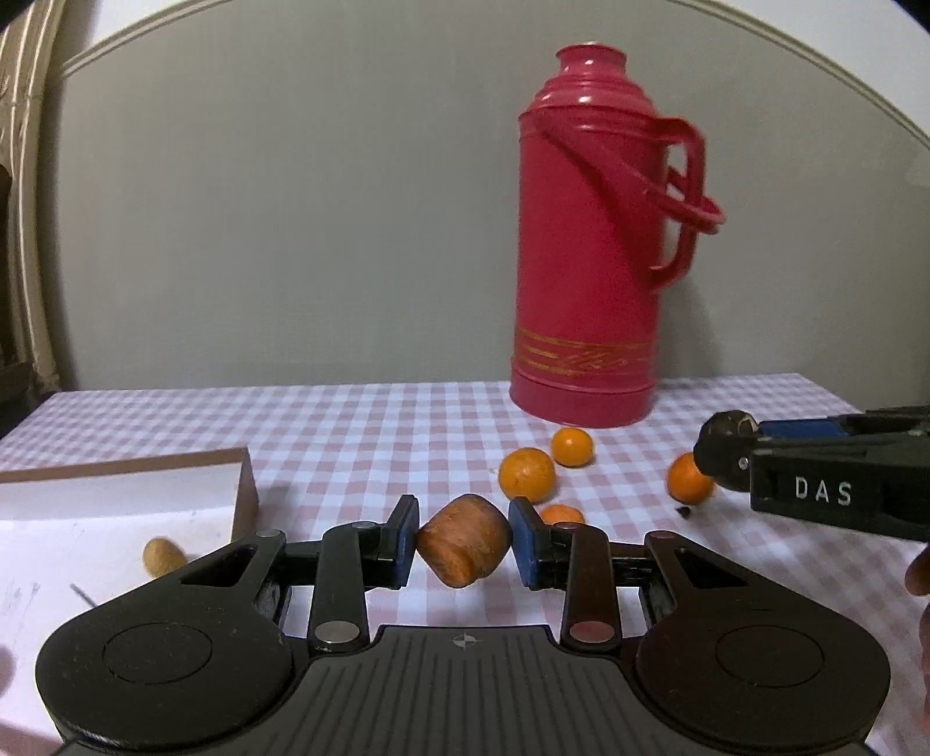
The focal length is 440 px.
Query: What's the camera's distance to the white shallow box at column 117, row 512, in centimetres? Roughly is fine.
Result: 23
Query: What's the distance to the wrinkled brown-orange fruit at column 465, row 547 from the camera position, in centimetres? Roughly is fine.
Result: 13
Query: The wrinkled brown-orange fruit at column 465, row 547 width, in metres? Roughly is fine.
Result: 0.03
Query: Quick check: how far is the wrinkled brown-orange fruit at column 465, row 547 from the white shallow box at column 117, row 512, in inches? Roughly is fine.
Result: 11
